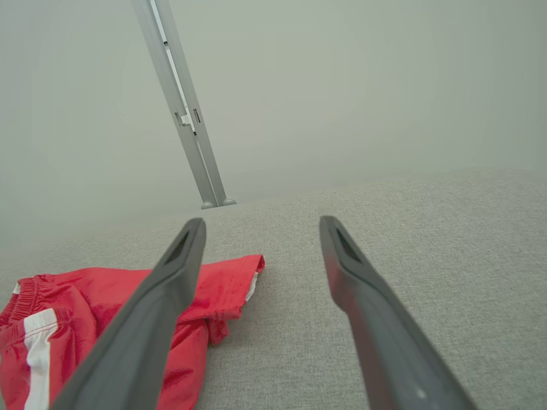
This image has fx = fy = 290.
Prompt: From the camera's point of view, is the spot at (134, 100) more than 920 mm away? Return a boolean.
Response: False

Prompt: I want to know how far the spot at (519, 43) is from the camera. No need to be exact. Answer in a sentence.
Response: The spot at (519, 43) sits about 633 mm away.

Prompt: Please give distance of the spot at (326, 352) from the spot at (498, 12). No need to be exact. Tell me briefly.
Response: Around 774 mm.

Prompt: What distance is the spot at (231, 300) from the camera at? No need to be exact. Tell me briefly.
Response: About 224 mm.

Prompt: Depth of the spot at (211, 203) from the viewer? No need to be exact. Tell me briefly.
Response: Looks like 847 mm.

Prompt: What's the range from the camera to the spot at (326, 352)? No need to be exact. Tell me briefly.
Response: Around 228 mm.

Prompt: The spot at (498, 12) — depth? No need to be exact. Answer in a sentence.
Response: It's about 608 mm away.

